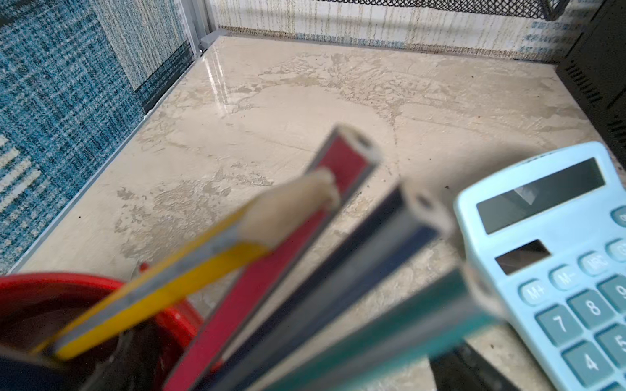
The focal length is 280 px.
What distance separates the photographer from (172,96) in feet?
1.079

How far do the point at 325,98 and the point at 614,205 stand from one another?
0.237 meters

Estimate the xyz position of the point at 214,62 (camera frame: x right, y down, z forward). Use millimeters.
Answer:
(-136, -173, 372)

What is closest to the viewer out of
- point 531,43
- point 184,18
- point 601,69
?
point 601,69

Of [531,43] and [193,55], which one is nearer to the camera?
[531,43]

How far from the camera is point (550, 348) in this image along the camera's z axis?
152 millimetres

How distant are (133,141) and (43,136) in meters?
0.075

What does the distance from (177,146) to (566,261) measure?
311 millimetres

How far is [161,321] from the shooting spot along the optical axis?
94 mm

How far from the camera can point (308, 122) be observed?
28.8 cm

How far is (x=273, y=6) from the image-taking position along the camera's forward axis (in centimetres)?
38.1

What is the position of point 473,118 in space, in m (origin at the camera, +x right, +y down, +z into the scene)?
(0.156, -0.072, 0.285)

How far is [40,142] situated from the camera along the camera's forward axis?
244 millimetres

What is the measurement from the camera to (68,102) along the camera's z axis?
262 millimetres

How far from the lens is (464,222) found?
0.582 ft

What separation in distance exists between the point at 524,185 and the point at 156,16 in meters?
0.430

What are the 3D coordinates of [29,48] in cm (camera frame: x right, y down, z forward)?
(-24.9, -12.1, 22.3)

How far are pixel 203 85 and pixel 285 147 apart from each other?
158 millimetres

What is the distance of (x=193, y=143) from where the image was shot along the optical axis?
0.276 m

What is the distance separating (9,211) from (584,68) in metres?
0.549

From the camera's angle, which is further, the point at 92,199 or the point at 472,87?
the point at 472,87

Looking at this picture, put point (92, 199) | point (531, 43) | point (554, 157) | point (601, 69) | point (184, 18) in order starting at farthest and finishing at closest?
point (184, 18) > point (531, 43) > point (601, 69) > point (92, 199) > point (554, 157)

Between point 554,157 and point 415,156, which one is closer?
point 554,157
